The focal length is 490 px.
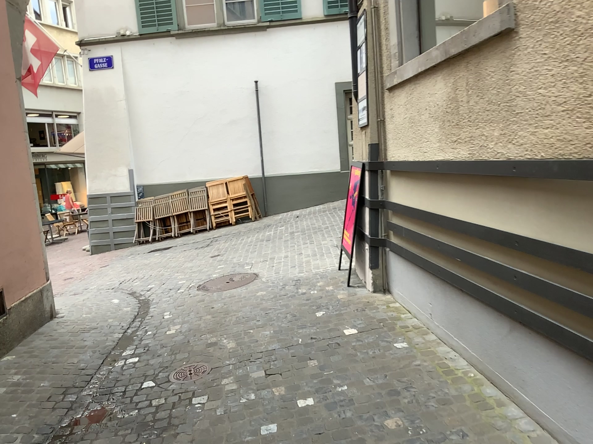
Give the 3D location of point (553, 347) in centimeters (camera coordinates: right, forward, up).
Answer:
(119, 223, -56)

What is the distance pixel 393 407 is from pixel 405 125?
88.9 inches

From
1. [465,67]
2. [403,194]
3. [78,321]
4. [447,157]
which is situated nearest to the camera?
[465,67]

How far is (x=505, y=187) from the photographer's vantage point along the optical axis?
2613mm

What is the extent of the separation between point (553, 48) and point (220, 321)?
3401mm

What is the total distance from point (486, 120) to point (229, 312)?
9.75 ft

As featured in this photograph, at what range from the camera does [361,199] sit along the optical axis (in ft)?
15.8

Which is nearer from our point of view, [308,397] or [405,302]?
[308,397]

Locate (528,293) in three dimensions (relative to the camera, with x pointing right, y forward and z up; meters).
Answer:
(1.16, 2.42, -0.35)

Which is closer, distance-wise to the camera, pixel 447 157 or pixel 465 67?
pixel 465 67

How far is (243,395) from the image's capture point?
306cm

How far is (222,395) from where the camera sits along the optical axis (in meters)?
3.10

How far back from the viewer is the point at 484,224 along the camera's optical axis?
2834 millimetres

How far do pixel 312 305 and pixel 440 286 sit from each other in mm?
1406

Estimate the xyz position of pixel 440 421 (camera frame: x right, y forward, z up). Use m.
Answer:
(0.76, 2.53, -1.02)

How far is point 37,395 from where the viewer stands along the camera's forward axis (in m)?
3.31

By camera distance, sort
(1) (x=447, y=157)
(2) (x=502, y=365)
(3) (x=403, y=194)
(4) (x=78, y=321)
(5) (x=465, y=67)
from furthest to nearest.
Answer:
(4) (x=78, y=321) > (3) (x=403, y=194) > (1) (x=447, y=157) > (5) (x=465, y=67) > (2) (x=502, y=365)

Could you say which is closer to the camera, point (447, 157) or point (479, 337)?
point (479, 337)

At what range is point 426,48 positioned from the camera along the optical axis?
3881 millimetres

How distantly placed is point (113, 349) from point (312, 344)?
1.68 m

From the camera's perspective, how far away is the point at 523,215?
244 cm

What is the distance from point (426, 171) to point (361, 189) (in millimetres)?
1223

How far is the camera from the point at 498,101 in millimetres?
2596
